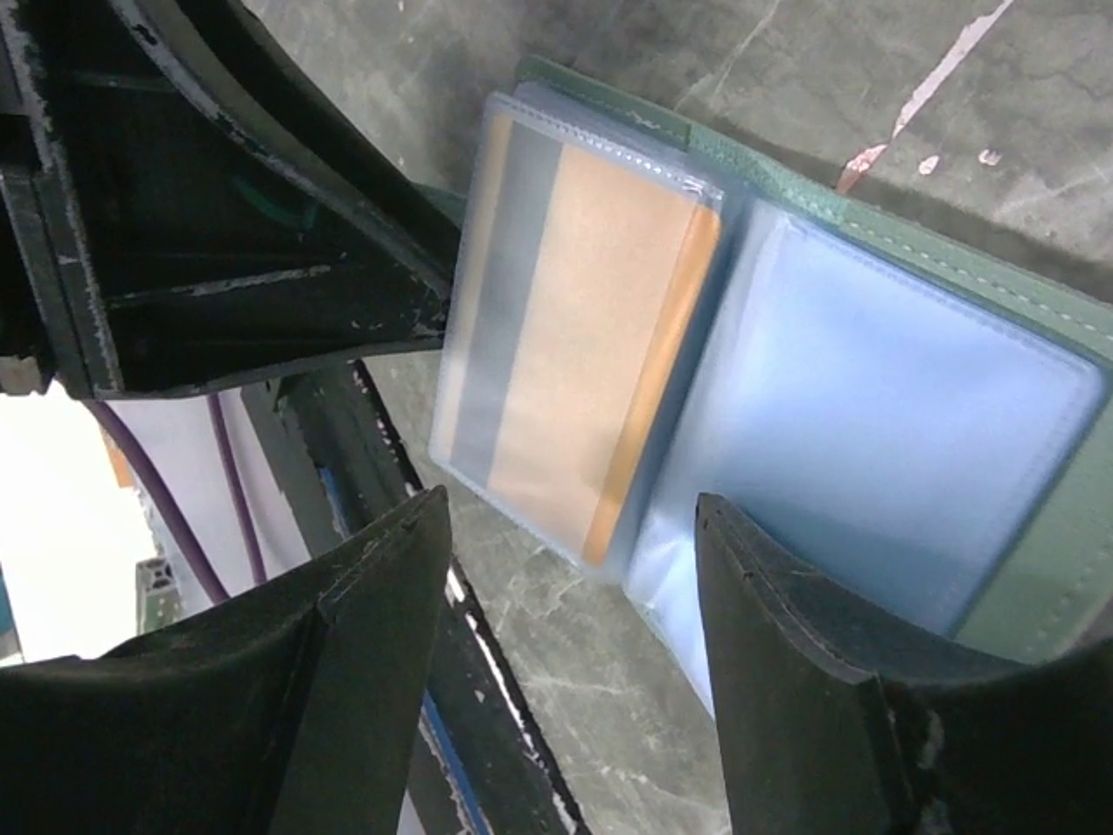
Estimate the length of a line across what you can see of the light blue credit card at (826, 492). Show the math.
Actual size ≈ 6.0 cm
Edge pixels: (680, 421), (992, 573)
Size in pixels = sqrt((992 - 680)^2 + (573 - 421)^2) = 347 px
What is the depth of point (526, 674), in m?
0.24
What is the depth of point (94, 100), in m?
0.13
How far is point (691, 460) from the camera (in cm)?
14.8
